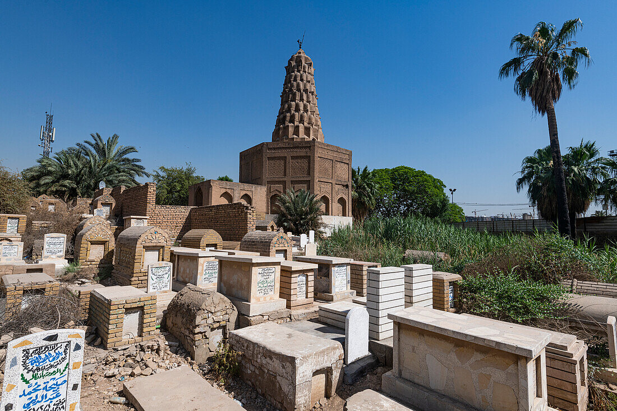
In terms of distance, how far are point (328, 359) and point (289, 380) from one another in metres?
0.61

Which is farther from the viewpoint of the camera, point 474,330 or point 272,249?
point 272,249

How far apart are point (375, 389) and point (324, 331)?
1547 millimetres

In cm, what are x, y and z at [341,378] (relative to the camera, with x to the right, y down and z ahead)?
(45, 239, 439)

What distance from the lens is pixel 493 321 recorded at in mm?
3977

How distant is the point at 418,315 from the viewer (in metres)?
3.84

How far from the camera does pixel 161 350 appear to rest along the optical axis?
5367mm

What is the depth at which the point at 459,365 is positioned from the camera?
3.32 m

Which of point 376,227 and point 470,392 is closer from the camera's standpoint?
point 470,392

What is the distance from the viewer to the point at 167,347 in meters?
5.46

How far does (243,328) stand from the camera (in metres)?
4.93

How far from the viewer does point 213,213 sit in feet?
47.0

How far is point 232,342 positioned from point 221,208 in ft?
31.5

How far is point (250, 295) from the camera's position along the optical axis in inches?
243

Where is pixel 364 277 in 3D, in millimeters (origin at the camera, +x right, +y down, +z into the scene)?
(1509, 1937, 8508)

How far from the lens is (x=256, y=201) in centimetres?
2677

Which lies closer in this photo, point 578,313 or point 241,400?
point 241,400

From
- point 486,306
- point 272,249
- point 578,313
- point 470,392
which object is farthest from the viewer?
point 272,249

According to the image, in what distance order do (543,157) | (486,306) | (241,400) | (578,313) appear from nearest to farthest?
(241,400), (578,313), (486,306), (543,157)

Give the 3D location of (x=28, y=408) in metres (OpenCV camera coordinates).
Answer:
(-2.58, 1.88, 2.94)

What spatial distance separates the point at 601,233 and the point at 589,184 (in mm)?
3626

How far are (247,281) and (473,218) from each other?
147ft

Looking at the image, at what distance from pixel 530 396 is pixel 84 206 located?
1802 cm
